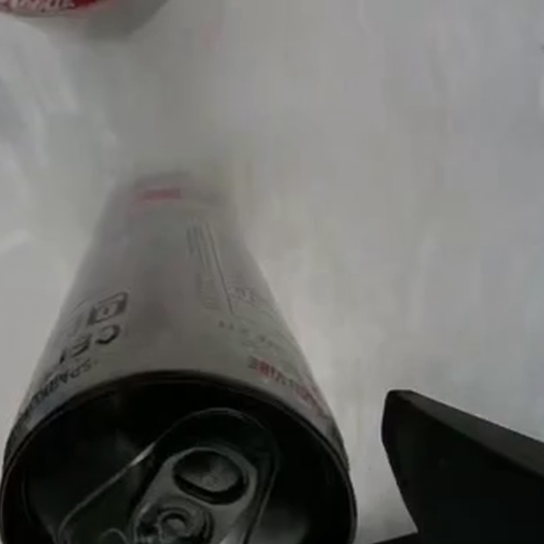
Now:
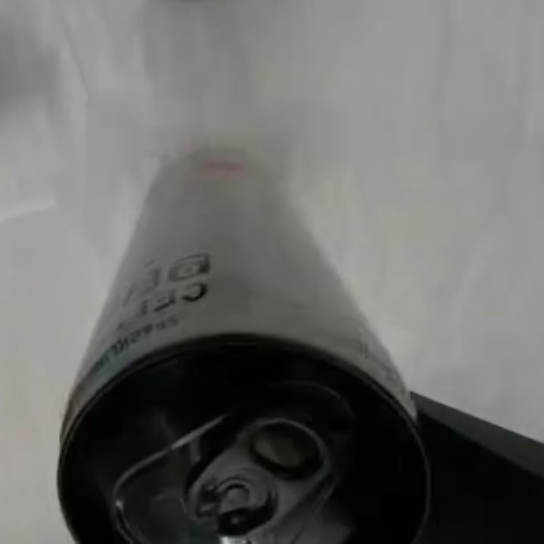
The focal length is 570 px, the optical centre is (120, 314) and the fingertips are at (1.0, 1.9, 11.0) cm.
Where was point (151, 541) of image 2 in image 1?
out of view
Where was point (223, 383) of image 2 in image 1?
[148, 414]
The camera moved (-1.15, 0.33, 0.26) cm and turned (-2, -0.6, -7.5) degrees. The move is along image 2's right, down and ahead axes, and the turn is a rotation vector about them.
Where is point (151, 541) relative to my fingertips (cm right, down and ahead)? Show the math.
In image 1: out of view, so can't triangulate
Estimated depth ≈ 9.1 cm
Right of the camera = (x - centre x) * depth / focal length = (151 - 120) * 9.1 / 570 = 0.5 cm
Down from the camera = (y - centre y) * depth / focal length = (541 - 314) * 9.1 / 570 = 3.6 cm
Offset = (right, down, depth) - fingertips = (0.5, 3.6, 9.1) - (1.0, 1.9, 11.0) = (-0.5, 1.7, -1.9) cm
Would closing now pinch that exact spot? yes
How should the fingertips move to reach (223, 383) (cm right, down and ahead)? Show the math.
In image 1: (148, 414)
Lens distortion: small
Corrected for the turn = (148, 414) rotated by (2, 0.6, 7.5) degrees = (142, 397)
Disparity in x = 142 - 223 = -81 px
Pixels from centre = 142 - 120 = 22 px
Depth = (focal length * move right - pixels from centre * move ahead) / disparity = (570 * (-1.15) - 22 * 0.26) / (-81) = (-655.5 - 5.72) / (-81) = -661.22 / (-81) = 8.2 cm
Right of the camera = (x - centre x) * depth / focal length = (223 - 120) * 8.2 / 570 = 1.5 cm
Down from the camera = (y - centre y) * depth / focal length = (383 - 314) * 8.2 / 570 = 1.0 cm
Offset = (right, down, depth) - fingertips = (1.5, 1.0, 8.2) - (1.0, 1.9, 11.0) = (0.5, -0.9, -2.8) cm
Would closing now pinch that exact spot? no
